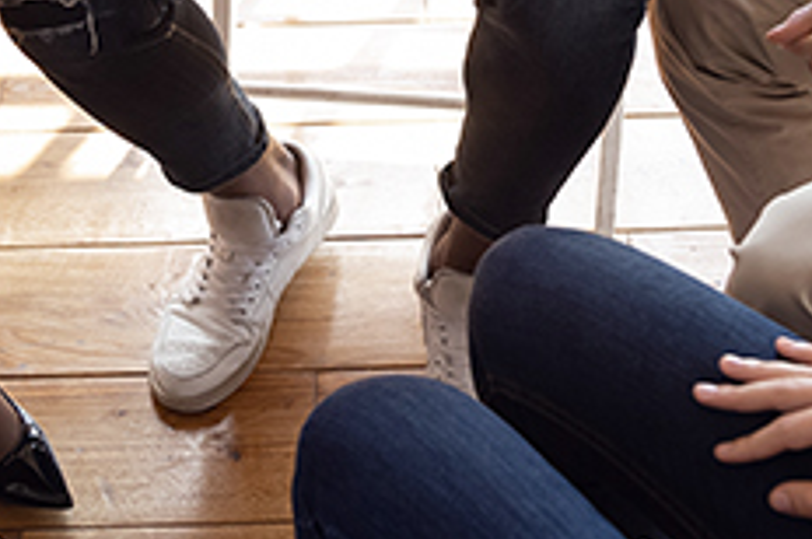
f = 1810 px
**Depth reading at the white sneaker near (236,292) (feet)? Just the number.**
5

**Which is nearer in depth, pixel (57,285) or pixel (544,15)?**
pixel (544,15)

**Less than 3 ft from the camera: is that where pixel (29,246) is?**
no

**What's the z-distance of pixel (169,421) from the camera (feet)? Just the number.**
5

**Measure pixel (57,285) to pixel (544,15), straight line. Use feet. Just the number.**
2

